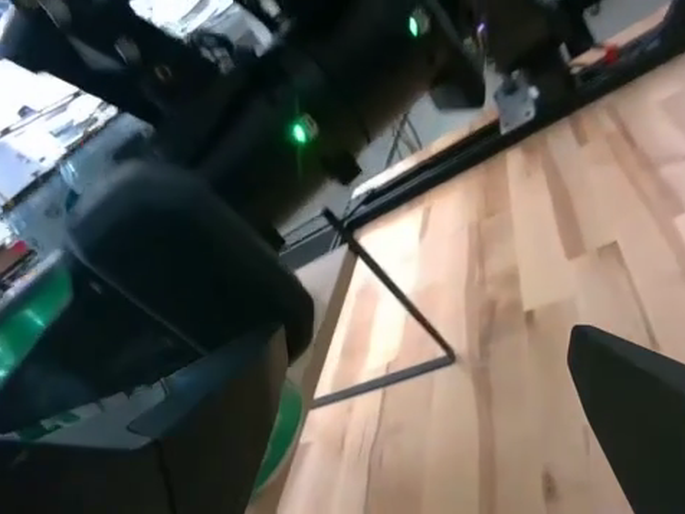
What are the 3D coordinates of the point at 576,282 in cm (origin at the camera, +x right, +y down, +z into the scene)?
(19.3, 2.1, 36.8)

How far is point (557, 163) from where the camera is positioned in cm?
51.7

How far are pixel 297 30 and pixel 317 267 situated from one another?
0.198 meters

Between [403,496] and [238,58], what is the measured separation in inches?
11.99

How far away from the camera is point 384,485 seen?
350mm

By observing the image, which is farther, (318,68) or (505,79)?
(505,79)

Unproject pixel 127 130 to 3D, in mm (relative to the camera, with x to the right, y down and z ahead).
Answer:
(-111, -66, 253)

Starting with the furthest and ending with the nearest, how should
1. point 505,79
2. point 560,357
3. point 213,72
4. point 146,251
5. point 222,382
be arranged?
point 505,79, point 560,357, point 213,72, point 146,251, point 222,382

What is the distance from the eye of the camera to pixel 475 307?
0.430 meters

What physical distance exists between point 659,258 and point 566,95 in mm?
329

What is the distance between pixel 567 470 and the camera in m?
0.265

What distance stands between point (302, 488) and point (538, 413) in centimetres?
21.8

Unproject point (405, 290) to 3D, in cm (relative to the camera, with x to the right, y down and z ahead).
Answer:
(7.3, 3.8, 53.4)

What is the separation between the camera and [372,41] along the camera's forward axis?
0.164 m

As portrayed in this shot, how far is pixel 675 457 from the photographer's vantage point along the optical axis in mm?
68

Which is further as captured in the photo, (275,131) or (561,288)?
(561,288)

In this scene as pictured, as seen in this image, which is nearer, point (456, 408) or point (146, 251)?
point (146, 251)

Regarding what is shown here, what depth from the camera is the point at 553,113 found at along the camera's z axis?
0.590 meters

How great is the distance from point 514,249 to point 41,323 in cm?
40.6

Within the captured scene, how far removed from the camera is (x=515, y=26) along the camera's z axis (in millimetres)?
519

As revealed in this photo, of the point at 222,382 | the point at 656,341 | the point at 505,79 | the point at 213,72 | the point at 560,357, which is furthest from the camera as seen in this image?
the point at 505,79

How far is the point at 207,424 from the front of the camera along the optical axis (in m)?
0.071

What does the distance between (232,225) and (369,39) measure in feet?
0.311
